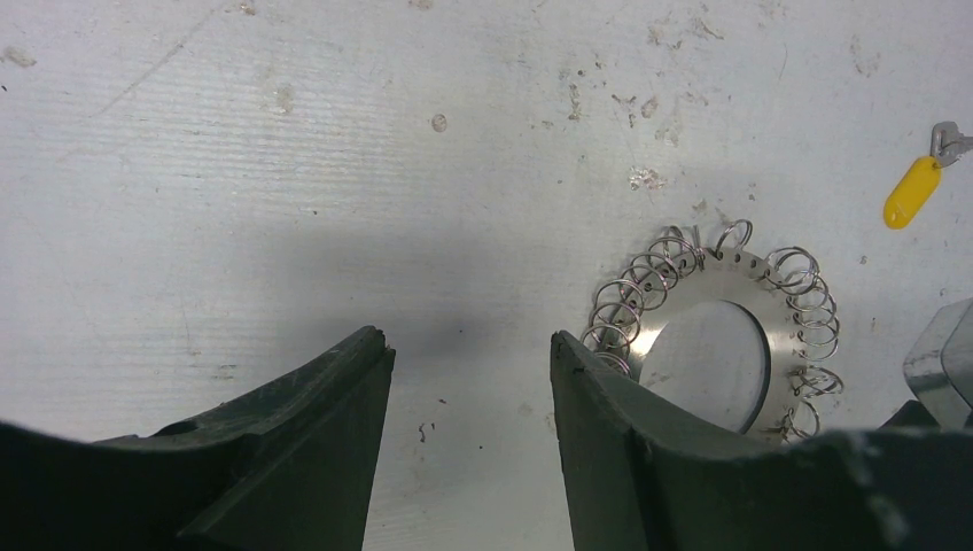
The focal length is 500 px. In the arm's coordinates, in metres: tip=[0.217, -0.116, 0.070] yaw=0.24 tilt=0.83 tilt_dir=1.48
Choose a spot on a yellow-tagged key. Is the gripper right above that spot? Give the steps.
Yellow-tagged key: pixel (913, 189)
Going straight down, the gripper lands at: (423, 306)
Offset right in the picture ≈ 0.291 m
Offset up in the picture ≈ 0.057 m
Picture right, in the arm's axes = (cos(yaw), sin(yaw)) = (cos(0.24), sin(0.24)) = (0.971, 0.238)
Picture up, in the arm's axes = (-sin(yaw), cos(yaw)) = (-0.238, 0.971)
Move = offset right × picture right + offset up × picture up = 0.291 × (0.971, 0.238) + 0.057 × (-0.238, 0.971) = (0.269, 0.125) m
Target = tip + move = (0.217, -0.116) + (0.269, 0.125) = (0.486, 0.009) m
Length of the move = √(0.269² + 0.125²) = 0.297 m
Lined up (within 0.02 m)? 0.297 ≥ 0.02, so no
